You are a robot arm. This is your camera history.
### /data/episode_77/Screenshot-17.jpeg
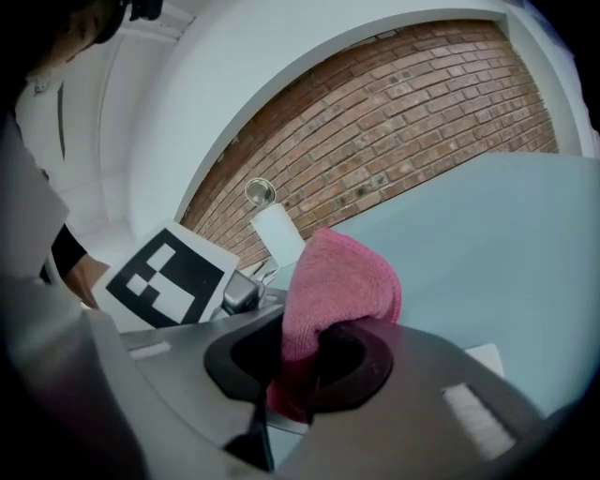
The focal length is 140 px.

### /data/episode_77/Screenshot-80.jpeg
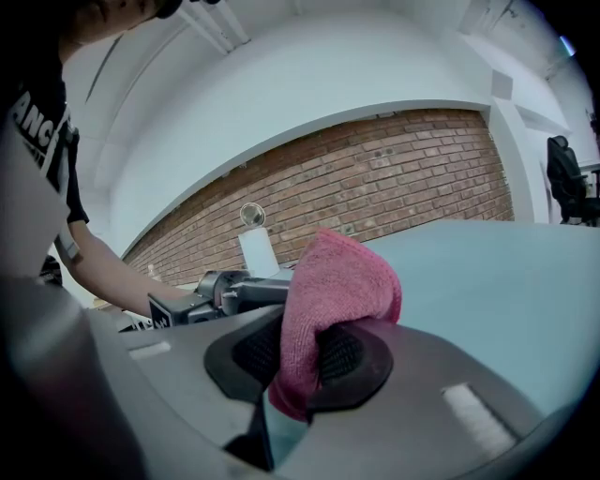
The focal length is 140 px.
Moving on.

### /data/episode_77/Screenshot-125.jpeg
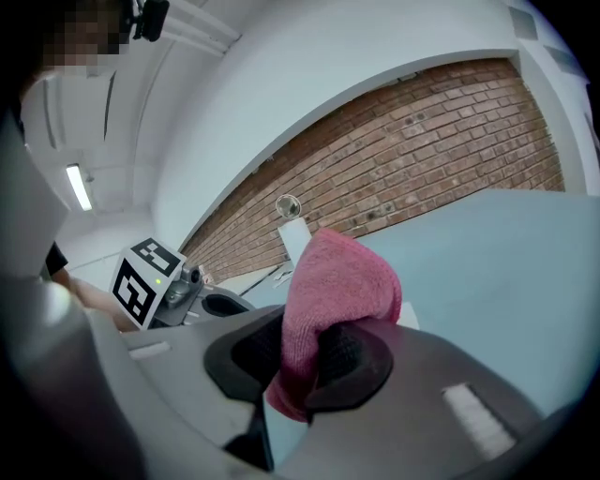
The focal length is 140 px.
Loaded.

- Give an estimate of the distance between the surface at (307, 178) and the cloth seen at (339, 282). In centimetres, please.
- 77.0 cm
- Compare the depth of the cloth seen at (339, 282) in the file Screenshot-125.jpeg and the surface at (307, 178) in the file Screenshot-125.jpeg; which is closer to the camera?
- the cloth seen at (339, 282) in the file Screenshot-125.jpeg
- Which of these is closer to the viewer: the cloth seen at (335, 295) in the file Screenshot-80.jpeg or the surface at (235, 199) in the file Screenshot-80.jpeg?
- the cloth seen at (335, 295) in the file Screenshot-80.jpeg
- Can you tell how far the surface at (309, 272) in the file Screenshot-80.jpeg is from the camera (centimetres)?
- 9.5 cm
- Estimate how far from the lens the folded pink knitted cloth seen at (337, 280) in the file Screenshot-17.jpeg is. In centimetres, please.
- 8.7 cm
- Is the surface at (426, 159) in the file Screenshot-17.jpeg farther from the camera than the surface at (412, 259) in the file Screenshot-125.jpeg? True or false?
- true
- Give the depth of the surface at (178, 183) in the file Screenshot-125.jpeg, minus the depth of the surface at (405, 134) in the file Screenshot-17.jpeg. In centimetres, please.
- 87.8 cm
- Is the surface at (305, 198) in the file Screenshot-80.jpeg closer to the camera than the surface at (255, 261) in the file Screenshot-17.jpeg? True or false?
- true
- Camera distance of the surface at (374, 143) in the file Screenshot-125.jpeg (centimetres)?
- 57.0 cm
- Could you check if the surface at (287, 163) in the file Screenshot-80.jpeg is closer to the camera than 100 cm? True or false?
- true
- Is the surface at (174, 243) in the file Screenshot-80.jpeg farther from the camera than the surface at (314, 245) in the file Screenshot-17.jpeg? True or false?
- true
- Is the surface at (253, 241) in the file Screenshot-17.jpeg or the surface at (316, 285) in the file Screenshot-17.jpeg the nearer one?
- the surface at (316, 285) in the file Screenshot-17.jpeg
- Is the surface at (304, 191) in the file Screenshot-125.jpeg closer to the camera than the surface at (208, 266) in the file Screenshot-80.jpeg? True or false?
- true
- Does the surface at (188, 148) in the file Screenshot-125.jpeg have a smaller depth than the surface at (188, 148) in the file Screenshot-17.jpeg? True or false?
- false
